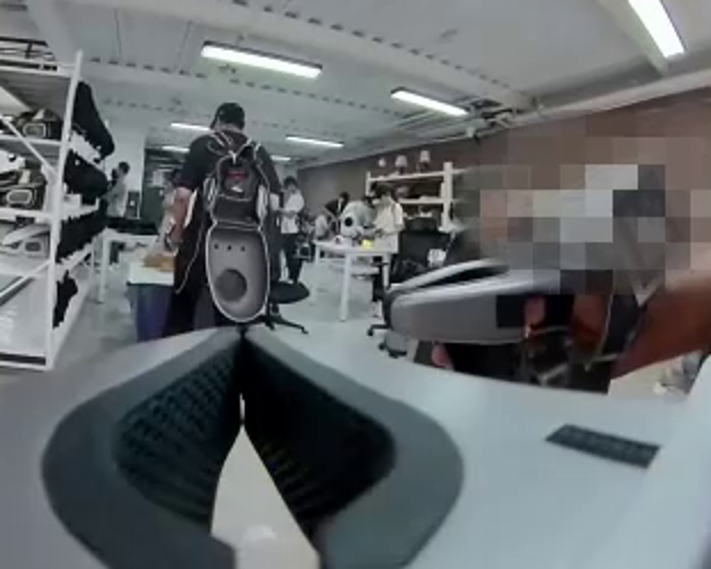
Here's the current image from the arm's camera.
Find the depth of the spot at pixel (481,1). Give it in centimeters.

Close to 221.7 cm.

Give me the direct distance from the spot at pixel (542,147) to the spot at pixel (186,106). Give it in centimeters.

Just about 488.5 cm.

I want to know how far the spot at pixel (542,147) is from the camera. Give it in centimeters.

427.8 cm or so.

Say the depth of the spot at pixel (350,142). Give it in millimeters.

It's 5448 mm away.

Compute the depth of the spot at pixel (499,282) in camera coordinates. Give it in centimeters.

I'd estimate 21.9 cm.

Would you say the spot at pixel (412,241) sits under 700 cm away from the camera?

yep

